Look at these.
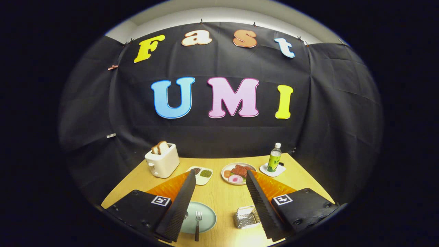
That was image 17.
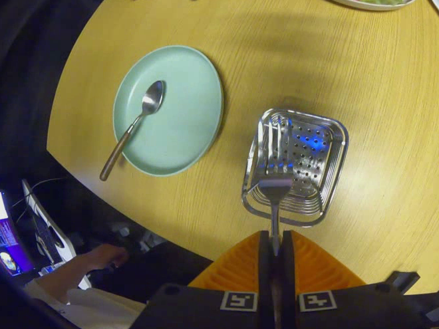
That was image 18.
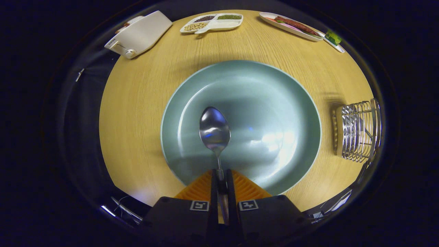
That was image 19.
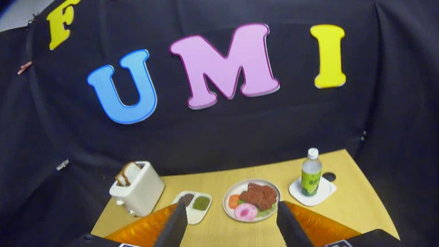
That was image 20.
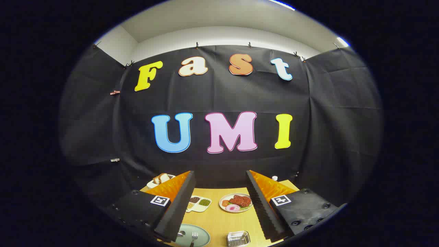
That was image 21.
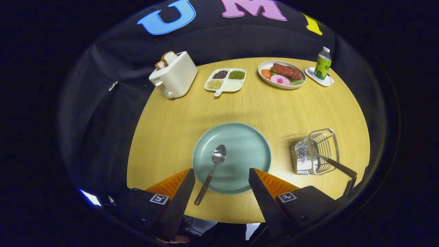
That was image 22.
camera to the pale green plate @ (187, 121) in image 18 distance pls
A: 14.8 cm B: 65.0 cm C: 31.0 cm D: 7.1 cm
C
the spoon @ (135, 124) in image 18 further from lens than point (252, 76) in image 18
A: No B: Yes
B
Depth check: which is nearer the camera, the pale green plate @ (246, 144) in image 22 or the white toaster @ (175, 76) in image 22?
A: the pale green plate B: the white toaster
A
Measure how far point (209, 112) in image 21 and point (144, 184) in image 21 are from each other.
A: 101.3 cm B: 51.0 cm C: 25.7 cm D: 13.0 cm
A
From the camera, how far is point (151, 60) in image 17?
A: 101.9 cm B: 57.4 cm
B
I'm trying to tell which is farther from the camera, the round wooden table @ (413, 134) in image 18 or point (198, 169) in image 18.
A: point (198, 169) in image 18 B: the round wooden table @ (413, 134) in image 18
A
